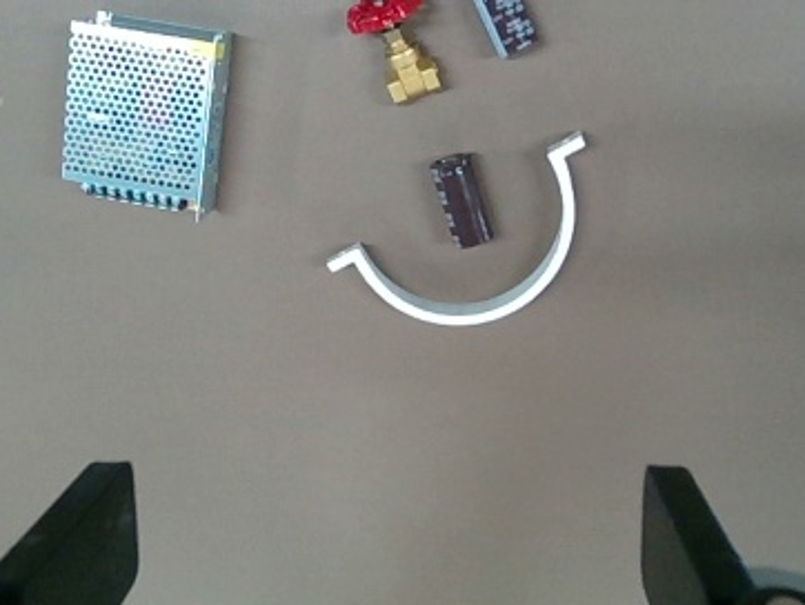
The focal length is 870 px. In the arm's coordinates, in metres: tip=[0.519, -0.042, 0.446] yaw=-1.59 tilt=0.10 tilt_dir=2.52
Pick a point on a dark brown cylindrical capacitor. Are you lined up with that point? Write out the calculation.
Dark brown cylindrical capacitor: at (452, 172)
Going straight down, the gripper lands at: (463, 171)
Gap right in the image ≈ -0.007 m
Gap up in the image ≈ -0.001 m
Image right, in the arm's axes = (cos(yaw), sin(yaw)) = (cos(-1.59), sin(-1.59)) = (-0.019, -1.000)
Image up, in the arm's axes = (-sin(yaw), cos(yaw)) = (1.000, -0.019)
Move = gap right * image right + gap up * image up = -0.007 * (-0.019, -1.000) + (-0.001) * (1.000, -0.019) = (-0.001, 0.007) m
Target = tip + move = (0.519, -0.042) + (-0.001, 0.007) = (0.518, -0.035) m
Length of the move = sqrt((-0.001)^2 + 0.007^2) = 0.007 m
Lined up (within 0.02 m)? 0.007 < 0.02, so yes
